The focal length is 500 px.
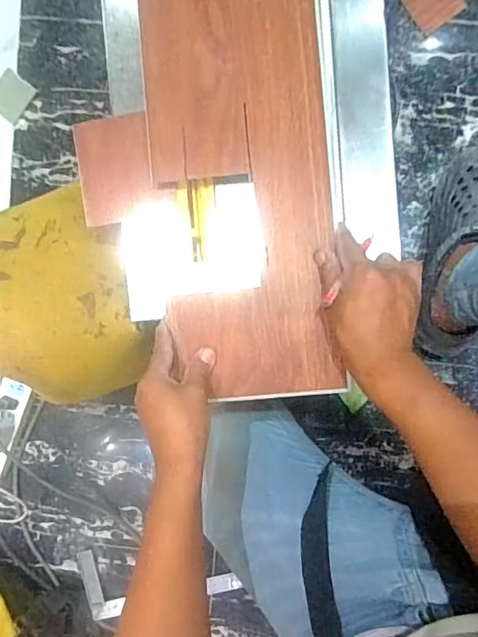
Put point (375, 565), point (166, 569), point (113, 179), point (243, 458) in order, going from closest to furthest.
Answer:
point (166, 569), point (375, 565), point (113, 179), point (243, 458)

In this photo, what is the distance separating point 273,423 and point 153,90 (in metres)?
0.401

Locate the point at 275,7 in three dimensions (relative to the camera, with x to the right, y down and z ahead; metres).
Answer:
(0.034, -0.305, 0.548)

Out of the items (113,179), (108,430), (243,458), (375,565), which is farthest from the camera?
(108,430)

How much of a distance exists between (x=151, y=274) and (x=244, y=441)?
238 millimetres

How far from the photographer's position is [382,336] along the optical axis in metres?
0.456

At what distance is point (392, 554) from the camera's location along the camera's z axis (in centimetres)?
47.6

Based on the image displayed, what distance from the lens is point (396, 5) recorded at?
31.93 inches

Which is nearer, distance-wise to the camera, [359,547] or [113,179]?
[359,547]

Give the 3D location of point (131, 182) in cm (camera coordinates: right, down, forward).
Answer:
(-11.5, -14.0, 55.0)

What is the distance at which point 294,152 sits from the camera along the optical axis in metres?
0.534

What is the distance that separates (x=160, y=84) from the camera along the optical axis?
0.546 m

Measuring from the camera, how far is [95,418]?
802 mm

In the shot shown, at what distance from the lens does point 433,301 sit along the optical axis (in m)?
0.727

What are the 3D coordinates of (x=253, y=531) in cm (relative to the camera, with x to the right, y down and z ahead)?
(1.6, 24.2, 54.5)

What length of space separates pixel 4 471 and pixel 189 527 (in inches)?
19.62

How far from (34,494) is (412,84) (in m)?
0.863

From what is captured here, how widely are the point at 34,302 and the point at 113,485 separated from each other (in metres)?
0.373

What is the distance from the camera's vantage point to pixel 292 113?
536 mm

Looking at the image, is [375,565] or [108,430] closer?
[375,565]

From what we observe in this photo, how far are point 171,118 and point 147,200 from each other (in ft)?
0.273

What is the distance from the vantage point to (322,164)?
53.1 centimetres

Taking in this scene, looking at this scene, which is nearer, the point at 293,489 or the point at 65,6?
the point at 293,489
